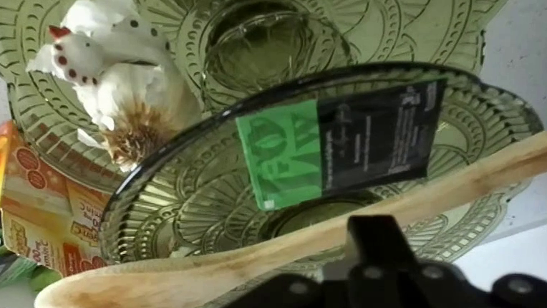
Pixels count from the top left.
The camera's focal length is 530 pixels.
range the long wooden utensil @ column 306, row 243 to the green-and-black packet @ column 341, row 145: 0.058 meters
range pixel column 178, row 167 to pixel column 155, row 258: 0.061 meters
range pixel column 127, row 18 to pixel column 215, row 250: 0.123 meters
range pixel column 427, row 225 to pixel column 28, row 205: 0.318 meters
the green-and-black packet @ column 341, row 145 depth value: 0.203 meters
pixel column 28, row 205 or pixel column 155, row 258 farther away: Pixel column 28, row 205
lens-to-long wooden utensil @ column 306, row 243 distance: 0.238 meters
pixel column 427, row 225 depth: 0.270 meters
